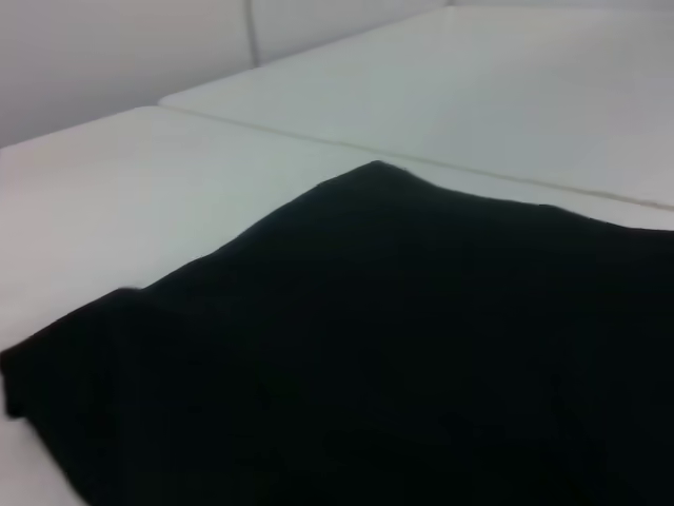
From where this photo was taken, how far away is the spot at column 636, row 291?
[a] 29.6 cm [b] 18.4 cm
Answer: a
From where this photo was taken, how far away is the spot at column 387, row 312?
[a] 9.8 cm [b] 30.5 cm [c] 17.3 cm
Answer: b
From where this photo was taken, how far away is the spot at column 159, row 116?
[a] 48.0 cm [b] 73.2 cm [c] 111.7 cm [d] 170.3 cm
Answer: b
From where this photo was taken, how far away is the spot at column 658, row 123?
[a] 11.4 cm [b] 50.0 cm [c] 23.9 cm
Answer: b
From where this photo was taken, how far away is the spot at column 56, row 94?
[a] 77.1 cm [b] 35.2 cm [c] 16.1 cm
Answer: a
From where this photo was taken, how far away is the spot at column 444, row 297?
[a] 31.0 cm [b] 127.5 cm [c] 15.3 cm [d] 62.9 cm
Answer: a
